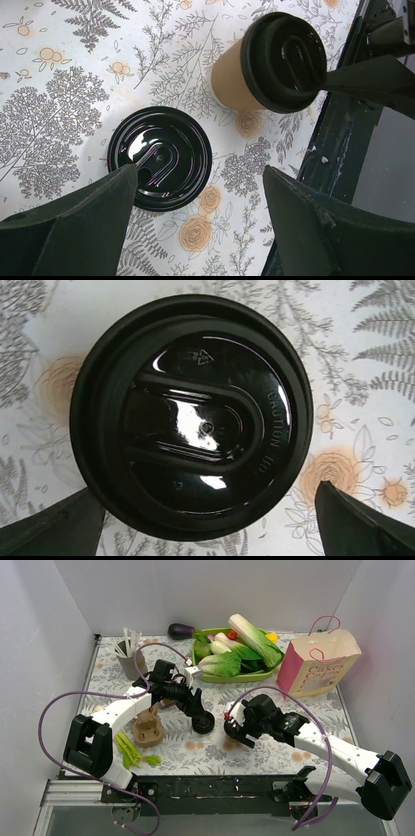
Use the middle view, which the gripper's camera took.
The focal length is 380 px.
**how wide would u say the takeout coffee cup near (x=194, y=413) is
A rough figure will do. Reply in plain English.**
The takeout coffee cup near (x=194, y=413) has a width of 8 cm.

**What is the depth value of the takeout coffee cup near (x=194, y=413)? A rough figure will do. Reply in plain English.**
From the lens, the takeout coffee cup near (x=194, y=413) is about 12 cm away.

